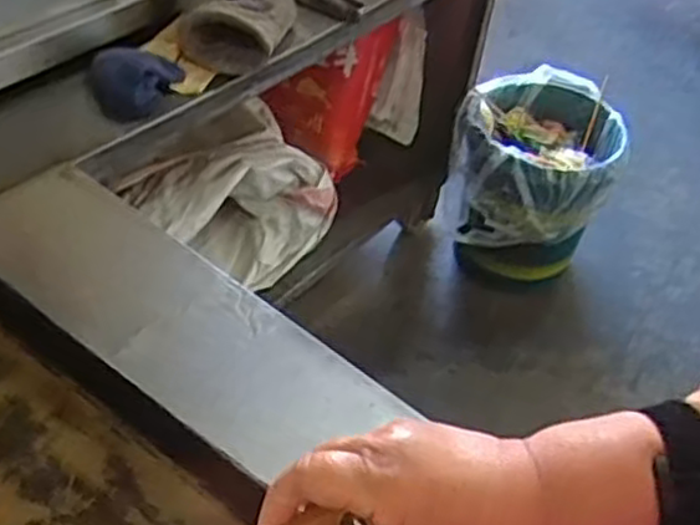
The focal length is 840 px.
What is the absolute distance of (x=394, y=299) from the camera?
1.790m

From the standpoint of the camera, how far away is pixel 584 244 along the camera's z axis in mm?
2001

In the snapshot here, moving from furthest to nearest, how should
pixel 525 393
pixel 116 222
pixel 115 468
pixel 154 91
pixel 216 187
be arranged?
pixel 525 393 > pixel 216 187 > pixel 154 91 > pixel 116 222 > pixel 115 468

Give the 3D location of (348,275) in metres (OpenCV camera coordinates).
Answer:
(-0.003, 0.027, 1.751)

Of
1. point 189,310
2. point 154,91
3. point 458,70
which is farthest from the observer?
point 458,70

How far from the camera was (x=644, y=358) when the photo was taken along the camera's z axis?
1.715 metres

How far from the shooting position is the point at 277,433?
2.210 feet

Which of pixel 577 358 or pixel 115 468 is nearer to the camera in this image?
pixel 115 468

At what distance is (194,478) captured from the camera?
0.619 metres

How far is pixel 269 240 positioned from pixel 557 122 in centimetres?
72.0

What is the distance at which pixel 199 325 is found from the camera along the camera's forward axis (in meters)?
0.738

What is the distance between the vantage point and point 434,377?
162.2 centimetres

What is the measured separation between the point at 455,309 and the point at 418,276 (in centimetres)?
10.9

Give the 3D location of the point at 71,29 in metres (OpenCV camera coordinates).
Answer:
(-0.357, -0.299, 1.054)

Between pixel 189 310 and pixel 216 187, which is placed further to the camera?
pixel 216 187

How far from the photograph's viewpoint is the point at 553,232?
166.5 centimetres

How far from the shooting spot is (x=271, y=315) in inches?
29.61

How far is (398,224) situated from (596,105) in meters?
0.487

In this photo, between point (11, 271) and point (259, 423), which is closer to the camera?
point (259, 423)

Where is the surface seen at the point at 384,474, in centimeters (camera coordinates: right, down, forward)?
(1.5, 9.1, 36.0)

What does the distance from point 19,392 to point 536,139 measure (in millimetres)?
1358

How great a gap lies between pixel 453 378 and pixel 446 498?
50.57 inches

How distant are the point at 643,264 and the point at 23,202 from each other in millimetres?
1537
